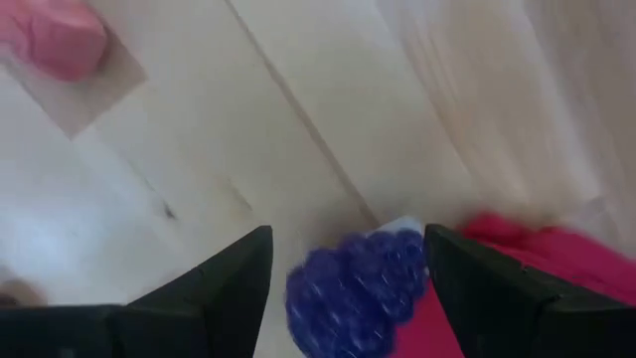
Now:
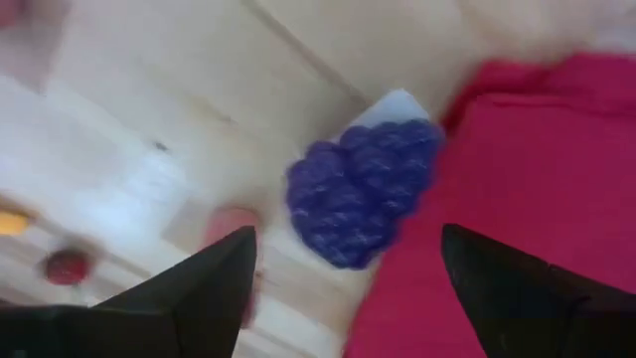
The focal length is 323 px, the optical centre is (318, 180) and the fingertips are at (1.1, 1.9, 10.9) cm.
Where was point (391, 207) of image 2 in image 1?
[386, 314]
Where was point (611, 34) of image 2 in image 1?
[573, 215]
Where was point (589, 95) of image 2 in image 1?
[559, 261]
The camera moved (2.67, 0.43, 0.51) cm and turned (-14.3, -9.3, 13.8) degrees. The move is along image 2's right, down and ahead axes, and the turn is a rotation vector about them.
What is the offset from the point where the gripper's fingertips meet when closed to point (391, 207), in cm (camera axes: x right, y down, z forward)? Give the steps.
Same point in image 1: (386, 314)
Lens distortion: small
Without the rotation = (386, 314) rotated by (14.3, 9.3, -13.8) degrees = (458, 206)
Parallax in x = 458 - 391 = 67 px
Pixels from centre = 458 - 318 = 140 px
Depth = (focal length × move right - pixels from centre × move ahead) / parallax = (323 × 2.67 - 140 × 0.51) / 67 = (862.41 - 71.4) / 67 = 791.01 / 67 = 11.8 cm
Right of the camera = (x - centre x) × depth / focal length = (391 - 318) × 11.8 / 323 = 2.7 cm
Down from the camera = (y - centre y) × depth / focal length = (207 - 180) × 11.8 / 323 = 1.0 cm
Offset = (right, down, depth) - fingertips = (2.7, 1.0, 11.8) - (1.1, 1.9, 10.9) = (1.6, -0.9, 0.9) cm
Between the fingers? maybe
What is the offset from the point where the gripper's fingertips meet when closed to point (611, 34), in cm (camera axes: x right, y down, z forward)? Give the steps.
Same point in image 1: (573, 215)
Lens distortion: small
Without the rotation = (573, 215) rotated by (14.3, 9.3, -13.8) degrees = (672, 52)
Parallax in x = 672 - 611 = 61 px
Pixels from centre = 672 - 318 = 354 px
Depth = (focal length × move right - pixels from centre × move ahead) / parallax = (323 × 2.67 - 354 × 0.51) / 61 = (862.41 - 180.54) / 61 = 681.87 / 61 = 11.2 cm
Right of the camera = (x - centre x) × depth / focal length = (611 - 318) × 11.2 / 323 = 10.2 cm
Down from the camera = (y - centre y) × depth / focal length = (34 - 180) × 11.2 / 323 = -5.1 cm
Offset = (right, down, depth) - fingertips = (10.2, -5.1, 11.2) - (1.1, 1.9, 10.9) = (9.1, -7.0, 0.3) cm
Between the fingers? no
